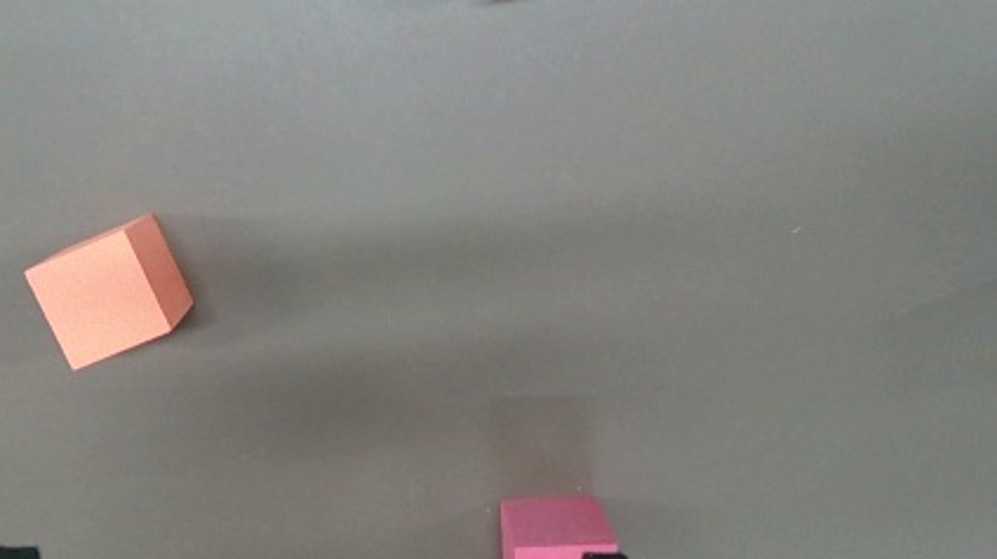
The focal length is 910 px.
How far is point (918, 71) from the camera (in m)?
0.520
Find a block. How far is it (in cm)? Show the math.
Position in the image: (111, 294)
Edge pixels: (50, 322), (175, 263)
Size in pixels = √((175 - 50)² + (322 - 263)²) = 138 px
Real size ≈ 7.6 cm
Depth = focal length × real size / size in pixels = 910 × 7.6 / 138 = 50.1 cm
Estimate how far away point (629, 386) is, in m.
0.555
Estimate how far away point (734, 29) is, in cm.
51.6
